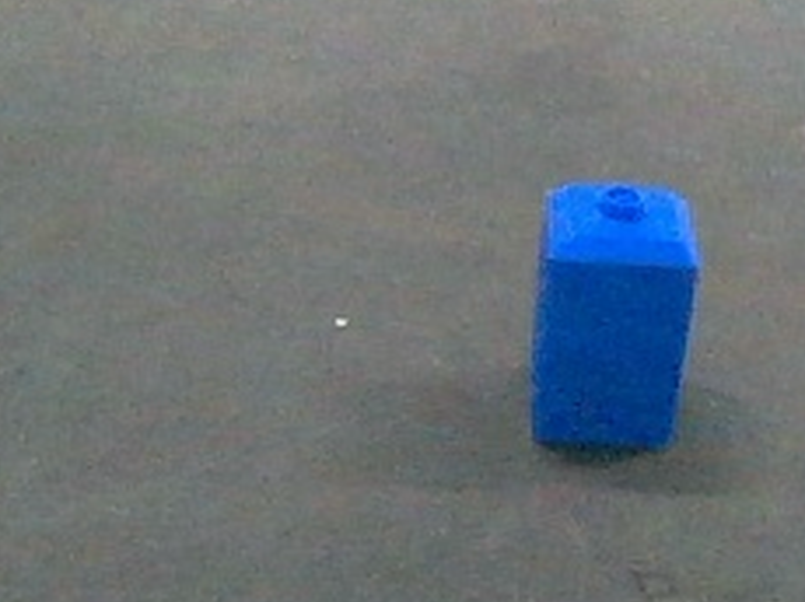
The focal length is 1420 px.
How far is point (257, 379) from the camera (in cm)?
47.9
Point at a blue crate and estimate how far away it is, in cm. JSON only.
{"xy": [621, 264], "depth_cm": 41.7}
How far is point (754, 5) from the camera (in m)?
0.857
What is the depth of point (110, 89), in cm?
69.9
